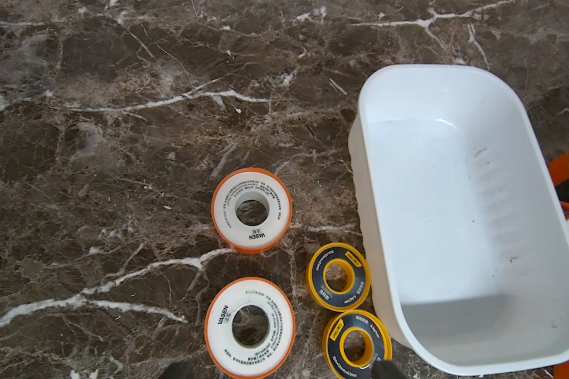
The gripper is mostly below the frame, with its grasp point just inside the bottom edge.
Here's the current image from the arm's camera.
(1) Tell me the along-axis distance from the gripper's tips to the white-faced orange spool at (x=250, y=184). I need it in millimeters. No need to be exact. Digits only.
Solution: 186
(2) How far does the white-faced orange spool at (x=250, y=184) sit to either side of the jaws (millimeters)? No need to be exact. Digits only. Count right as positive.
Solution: -27
